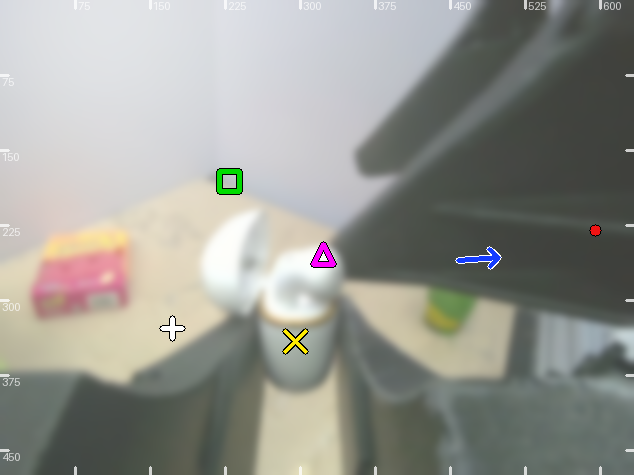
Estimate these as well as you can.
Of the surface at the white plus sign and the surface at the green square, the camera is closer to the surface at the white plus sign.
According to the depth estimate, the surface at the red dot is 3.1 in from the camera.
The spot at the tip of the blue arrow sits 3.9 in from the camera.
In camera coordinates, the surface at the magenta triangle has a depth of 3.8 in.
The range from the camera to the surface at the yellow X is 4.0 in.
